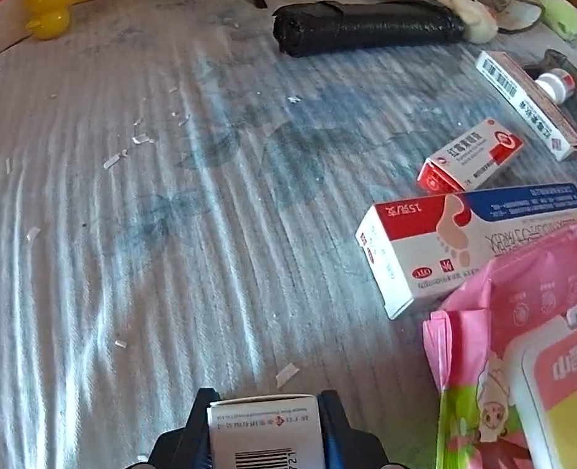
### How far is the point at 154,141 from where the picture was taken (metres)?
Approximately 0.179 metres.

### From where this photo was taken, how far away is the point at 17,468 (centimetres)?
The point at 17,468 sits about 9.4 centimetres away.

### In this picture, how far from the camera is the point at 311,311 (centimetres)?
The camera is 13.9 centimetres from the point at 311,311.

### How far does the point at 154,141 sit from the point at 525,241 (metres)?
My estimate is 0.178 metres.

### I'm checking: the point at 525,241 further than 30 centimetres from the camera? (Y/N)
N

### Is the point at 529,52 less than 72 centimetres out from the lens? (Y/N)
Y

